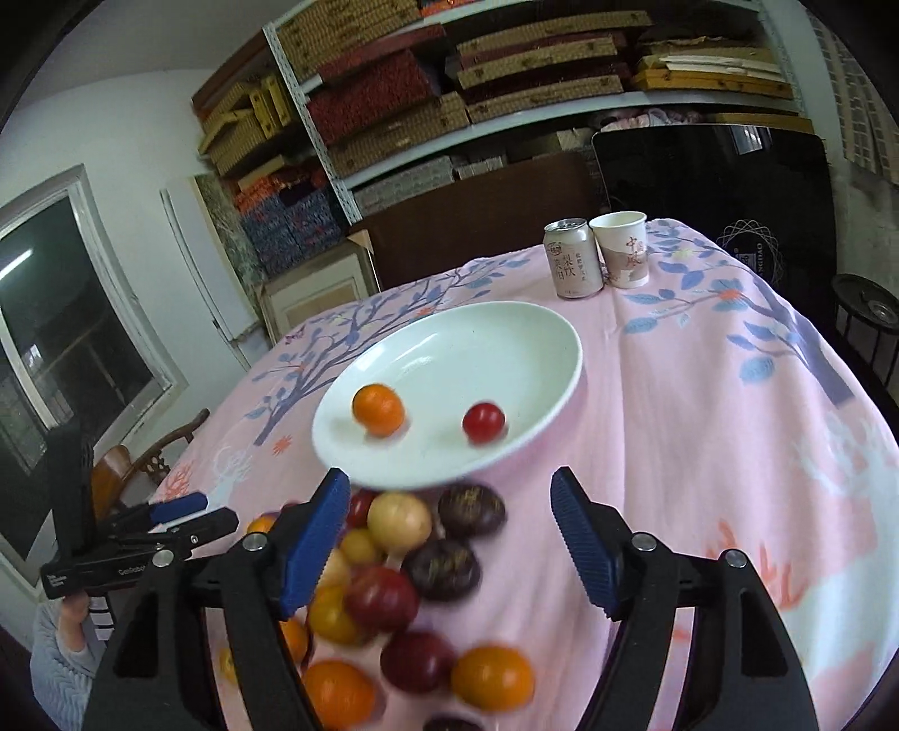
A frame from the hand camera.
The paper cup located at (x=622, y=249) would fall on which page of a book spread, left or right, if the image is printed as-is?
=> right
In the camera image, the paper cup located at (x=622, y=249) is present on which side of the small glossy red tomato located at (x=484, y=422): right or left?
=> right
